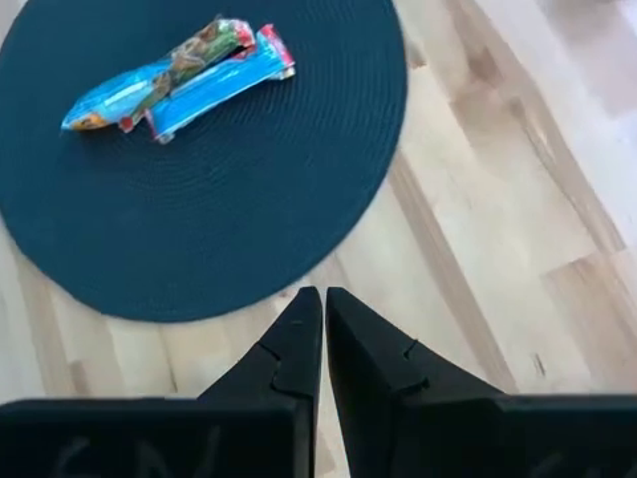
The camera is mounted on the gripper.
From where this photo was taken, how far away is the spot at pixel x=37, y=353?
Roughly 34.0 cm.

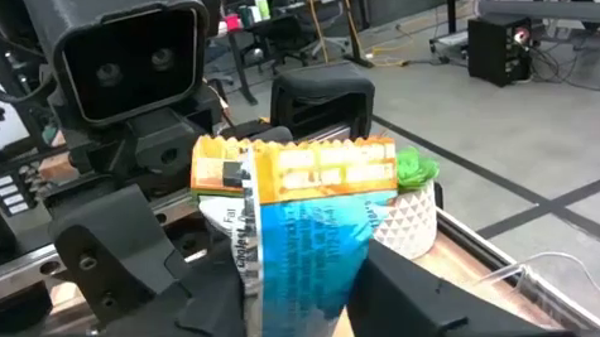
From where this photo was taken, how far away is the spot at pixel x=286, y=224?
Roughly 8.2 cm.

